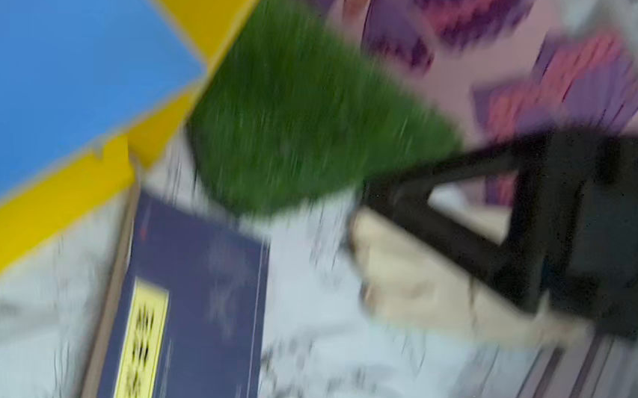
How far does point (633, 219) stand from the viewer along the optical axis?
21.1cm

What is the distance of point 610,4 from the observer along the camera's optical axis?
0.23 metres

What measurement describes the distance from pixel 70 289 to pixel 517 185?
0.970ft

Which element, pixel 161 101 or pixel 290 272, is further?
pixel 290 272

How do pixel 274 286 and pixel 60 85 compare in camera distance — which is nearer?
pixel 60 85

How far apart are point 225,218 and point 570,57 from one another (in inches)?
14.07

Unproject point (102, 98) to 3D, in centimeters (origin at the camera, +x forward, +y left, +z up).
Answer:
(27.4, 12.6, 5.6)

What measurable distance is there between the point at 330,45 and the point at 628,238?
1.194ft

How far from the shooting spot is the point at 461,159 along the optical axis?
23.8cm

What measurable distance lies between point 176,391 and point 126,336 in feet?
0.17

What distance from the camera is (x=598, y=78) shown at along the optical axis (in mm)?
571

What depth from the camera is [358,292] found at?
0.51 m

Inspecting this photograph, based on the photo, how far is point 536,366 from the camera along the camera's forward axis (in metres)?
0.60

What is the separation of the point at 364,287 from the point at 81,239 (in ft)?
0.89

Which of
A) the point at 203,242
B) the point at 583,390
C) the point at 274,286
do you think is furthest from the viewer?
the point at 583,390

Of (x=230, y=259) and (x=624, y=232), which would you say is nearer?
(x=624, y=232)

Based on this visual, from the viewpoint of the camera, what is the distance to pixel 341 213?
21.41 inches

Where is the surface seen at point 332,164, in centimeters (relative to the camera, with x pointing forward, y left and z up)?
(52.9, -0.6, 3.2)

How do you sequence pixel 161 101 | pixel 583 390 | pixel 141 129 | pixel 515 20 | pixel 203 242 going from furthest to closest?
1. pixel 583 390
2. pixel 515 20
3. pixel 203 242
4. pixel 141 129
5. pixel 161 101

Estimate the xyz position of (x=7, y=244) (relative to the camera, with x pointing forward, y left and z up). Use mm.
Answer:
(328, 229, -33)

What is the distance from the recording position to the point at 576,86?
1.915ft

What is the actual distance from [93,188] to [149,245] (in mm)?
67

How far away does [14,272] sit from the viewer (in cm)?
33.1
